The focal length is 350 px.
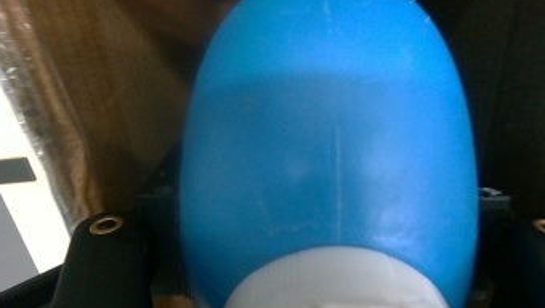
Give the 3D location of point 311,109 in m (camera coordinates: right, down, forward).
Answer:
(0.007, -0.008, 0.065)

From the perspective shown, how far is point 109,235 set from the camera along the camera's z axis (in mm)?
68

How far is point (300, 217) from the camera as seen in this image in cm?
6.4

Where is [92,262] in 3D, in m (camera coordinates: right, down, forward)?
(-0.032, 0.019, 0.062)

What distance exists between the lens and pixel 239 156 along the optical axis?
68mm

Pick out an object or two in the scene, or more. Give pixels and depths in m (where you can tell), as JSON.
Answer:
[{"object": "white cap", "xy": [339, 295]}, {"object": "blue bottle", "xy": [331, 154], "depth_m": 0.064}]

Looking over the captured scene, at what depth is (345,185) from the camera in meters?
0.06

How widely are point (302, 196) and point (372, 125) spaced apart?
1.8 centimetres

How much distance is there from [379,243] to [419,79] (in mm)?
33

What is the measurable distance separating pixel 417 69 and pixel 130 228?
65 mm

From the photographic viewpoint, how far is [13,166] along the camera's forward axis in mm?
274

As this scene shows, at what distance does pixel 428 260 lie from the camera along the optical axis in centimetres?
6.5

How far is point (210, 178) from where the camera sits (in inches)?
2.74

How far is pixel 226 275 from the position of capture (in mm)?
68
